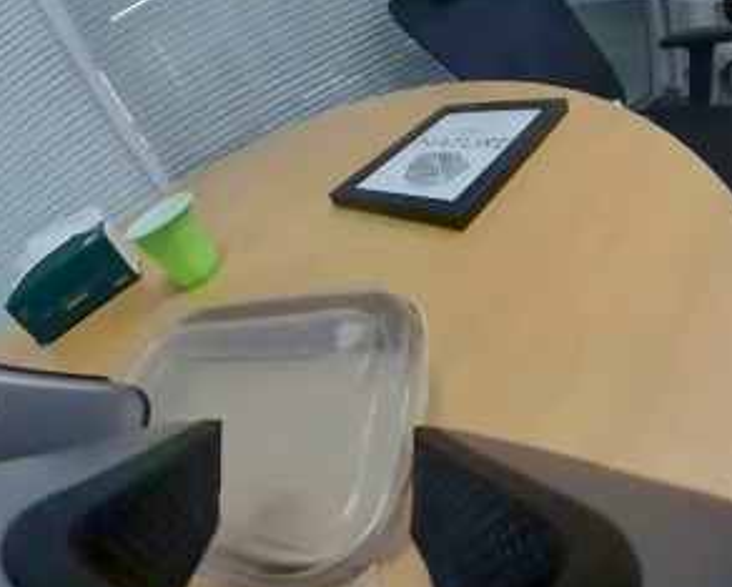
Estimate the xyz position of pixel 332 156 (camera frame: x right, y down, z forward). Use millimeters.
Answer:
(-42, -180, 476)

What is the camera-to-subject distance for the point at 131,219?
2.307 ft

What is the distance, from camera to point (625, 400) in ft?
0.463

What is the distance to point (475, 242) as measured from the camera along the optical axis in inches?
9.69

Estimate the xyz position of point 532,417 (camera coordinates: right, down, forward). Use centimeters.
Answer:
(7.0, 5.2, 15.3)

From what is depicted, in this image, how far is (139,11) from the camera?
0.620 m

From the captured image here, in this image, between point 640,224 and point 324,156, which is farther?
point 324,156

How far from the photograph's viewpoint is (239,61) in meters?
0.780

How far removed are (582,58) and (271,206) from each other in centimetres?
95.8

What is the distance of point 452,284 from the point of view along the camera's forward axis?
8.93 inches

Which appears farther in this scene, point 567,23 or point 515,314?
point 567,23

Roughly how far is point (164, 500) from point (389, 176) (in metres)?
0.322

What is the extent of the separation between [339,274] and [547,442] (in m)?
0.178

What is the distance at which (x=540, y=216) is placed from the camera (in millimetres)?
239

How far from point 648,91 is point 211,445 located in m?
2.439

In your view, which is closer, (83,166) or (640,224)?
(640,224)

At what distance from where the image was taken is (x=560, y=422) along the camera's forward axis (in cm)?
14.7

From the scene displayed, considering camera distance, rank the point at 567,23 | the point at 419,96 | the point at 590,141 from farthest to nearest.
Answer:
the point at 567,23, the point at 419,96, the point at 590,141

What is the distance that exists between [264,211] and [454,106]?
0.261m

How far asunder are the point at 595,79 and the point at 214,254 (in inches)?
41.76

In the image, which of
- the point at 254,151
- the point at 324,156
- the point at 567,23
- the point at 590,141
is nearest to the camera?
the point at 590,141

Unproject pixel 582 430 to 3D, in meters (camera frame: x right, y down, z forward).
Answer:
(0.086, 0.055, 0.141)

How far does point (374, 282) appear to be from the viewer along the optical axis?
25.6 cm
